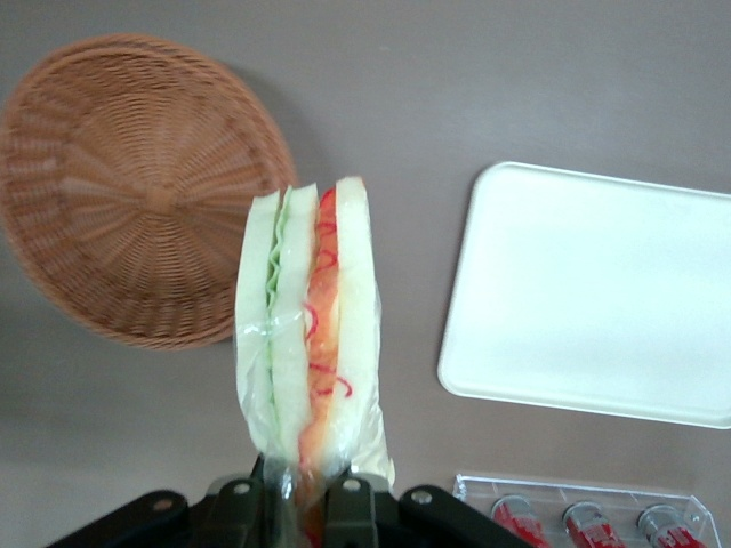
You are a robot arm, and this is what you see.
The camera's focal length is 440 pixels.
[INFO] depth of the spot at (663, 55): 16.6 inches
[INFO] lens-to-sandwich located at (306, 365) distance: 5.3 inches
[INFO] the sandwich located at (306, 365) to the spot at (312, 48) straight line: 15.1 inches
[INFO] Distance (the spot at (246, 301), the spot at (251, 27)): 14.7 inches
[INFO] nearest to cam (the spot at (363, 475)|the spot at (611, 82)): the spot at (363, 475)
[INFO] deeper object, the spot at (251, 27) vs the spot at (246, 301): the spot at (251, 27)
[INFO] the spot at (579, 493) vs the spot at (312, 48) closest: the spot at (312, 48)
